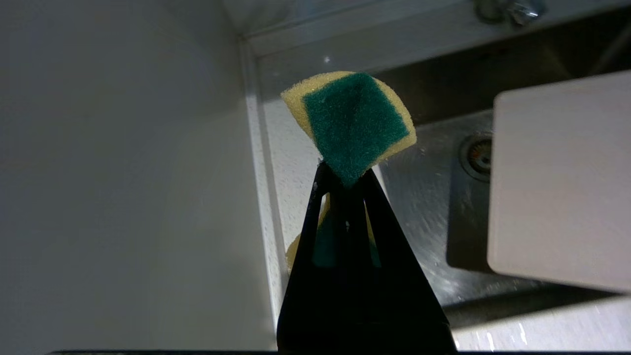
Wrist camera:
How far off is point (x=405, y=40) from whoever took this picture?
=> 56.7 centimetres.
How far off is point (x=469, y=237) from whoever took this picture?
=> 62.4 centimetres.
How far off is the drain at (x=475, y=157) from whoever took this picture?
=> 67.4 centimetres.
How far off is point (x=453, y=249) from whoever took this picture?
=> 62.2 centimetres.
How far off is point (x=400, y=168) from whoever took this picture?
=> 70.5 centimetres.
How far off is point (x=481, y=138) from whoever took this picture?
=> 68.5 centimetres.
